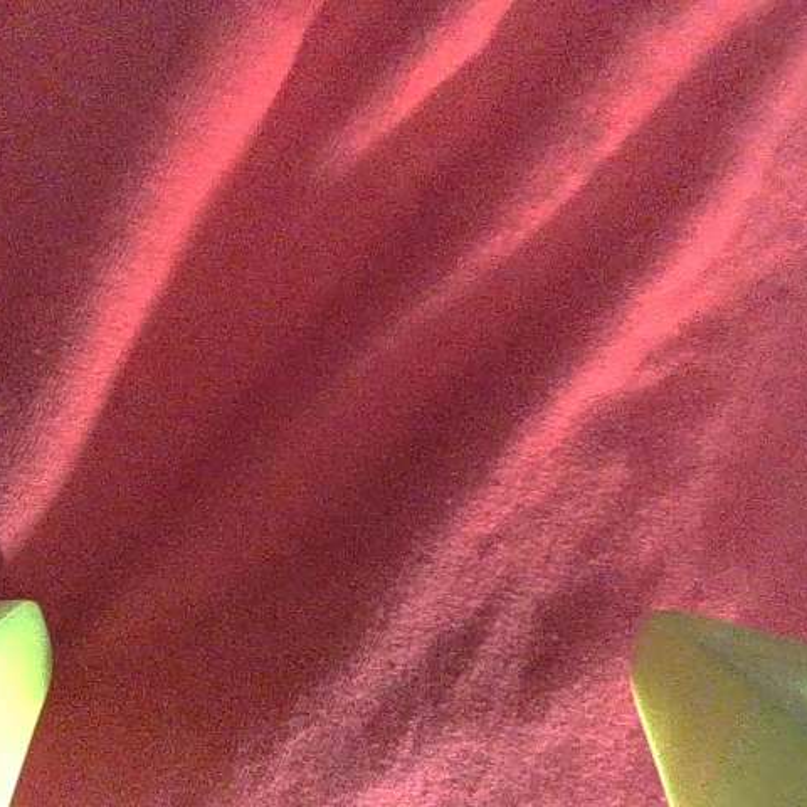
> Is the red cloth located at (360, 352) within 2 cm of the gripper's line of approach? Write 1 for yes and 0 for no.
0
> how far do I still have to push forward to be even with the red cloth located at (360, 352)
The red cloth located at (360, 352) is 34 mm ahead.
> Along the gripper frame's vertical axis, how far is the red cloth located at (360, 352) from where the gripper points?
The up/down offset of the red cloth located at (360, 352) from the tool axis, in gripper coordinates, is 31 mm up.
